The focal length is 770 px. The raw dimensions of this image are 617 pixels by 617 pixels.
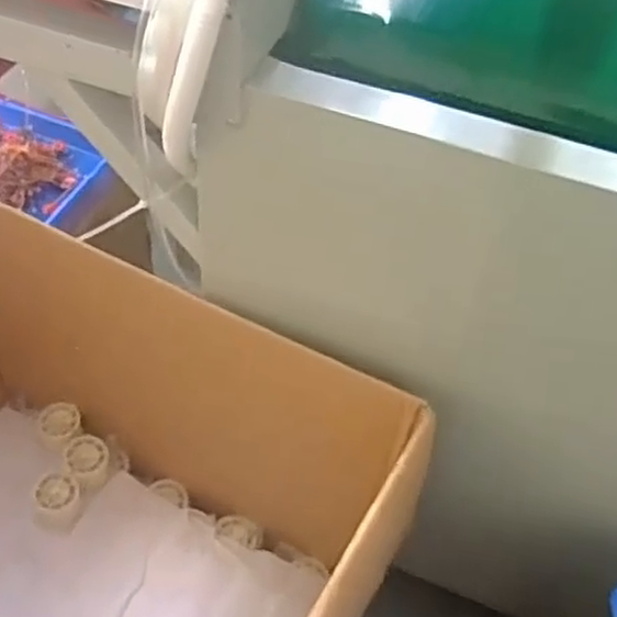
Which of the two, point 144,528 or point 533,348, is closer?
point 533,348

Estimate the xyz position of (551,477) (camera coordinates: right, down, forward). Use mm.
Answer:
(244, 170, 803)

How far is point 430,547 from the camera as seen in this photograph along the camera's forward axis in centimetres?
89.4

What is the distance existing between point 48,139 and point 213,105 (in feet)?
1.952

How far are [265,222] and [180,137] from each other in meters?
0.291

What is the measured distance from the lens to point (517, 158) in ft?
1.672

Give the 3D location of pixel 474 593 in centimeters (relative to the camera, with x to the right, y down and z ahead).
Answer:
(18.3, 31.7, 88.1)

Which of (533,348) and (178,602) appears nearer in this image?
(533,348)

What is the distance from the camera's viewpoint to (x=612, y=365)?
759 millimetres

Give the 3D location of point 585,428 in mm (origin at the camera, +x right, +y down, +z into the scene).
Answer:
(269, 117, 777)

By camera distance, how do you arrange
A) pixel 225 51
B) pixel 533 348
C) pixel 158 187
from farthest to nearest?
pixel 533 348 > pixel 158 187 > pixel 225 51

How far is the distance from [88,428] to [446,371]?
47.9 cm

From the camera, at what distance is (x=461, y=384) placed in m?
0.849

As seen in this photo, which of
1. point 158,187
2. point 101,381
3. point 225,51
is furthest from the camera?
point 101,381

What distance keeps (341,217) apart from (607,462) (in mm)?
360

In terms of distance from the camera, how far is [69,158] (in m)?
1.030

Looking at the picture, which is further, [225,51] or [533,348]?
[533,348]

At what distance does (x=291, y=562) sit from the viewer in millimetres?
938

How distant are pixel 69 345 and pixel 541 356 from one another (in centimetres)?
58.0

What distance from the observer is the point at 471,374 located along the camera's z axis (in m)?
0.841

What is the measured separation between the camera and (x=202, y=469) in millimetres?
988

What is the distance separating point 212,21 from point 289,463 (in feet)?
1.973

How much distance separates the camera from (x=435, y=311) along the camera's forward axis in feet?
2.792
